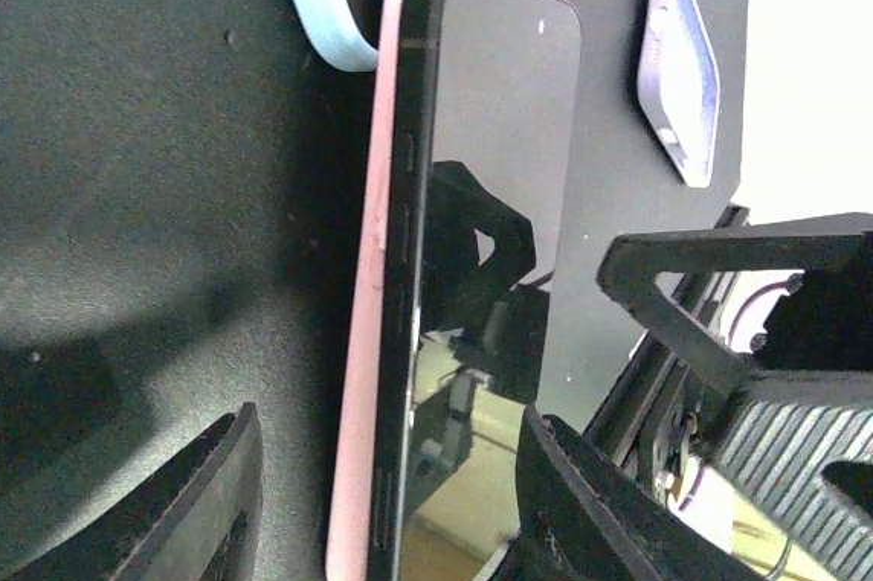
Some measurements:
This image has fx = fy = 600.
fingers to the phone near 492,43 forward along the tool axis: 4.7 centimeters.
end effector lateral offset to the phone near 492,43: Right by 1.9 centimeters.
